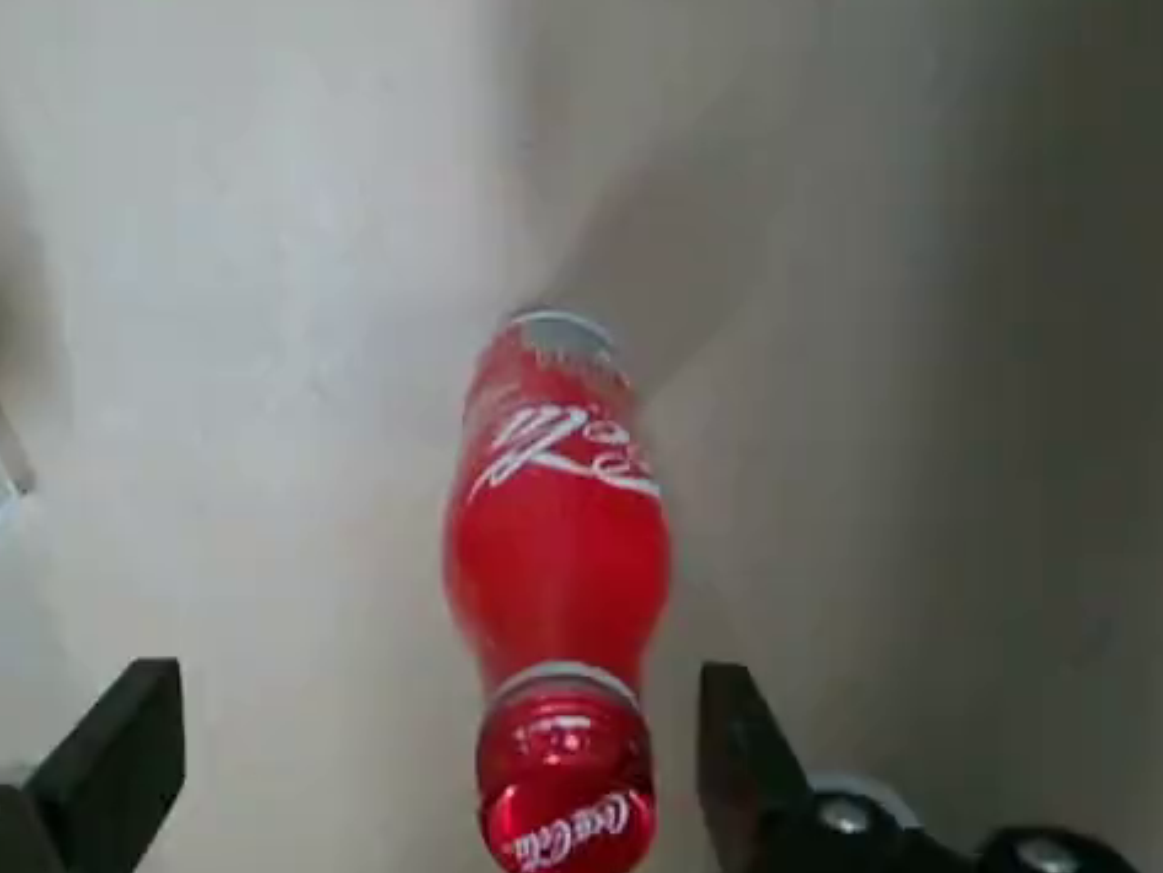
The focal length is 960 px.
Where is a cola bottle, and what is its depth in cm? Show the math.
Pixel: (551, 512)
Opposite edges: (451, 601), (665, 601)
Apparent size = 665 - 451 = 214 px
Physical size ~ 4.5 cm
Depth = focal length * physical size / apparent size = 960 * 4.5 / 214 = 20.2 cm
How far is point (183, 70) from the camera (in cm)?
28.9
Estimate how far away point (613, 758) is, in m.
0.15
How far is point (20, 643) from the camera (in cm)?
36.2
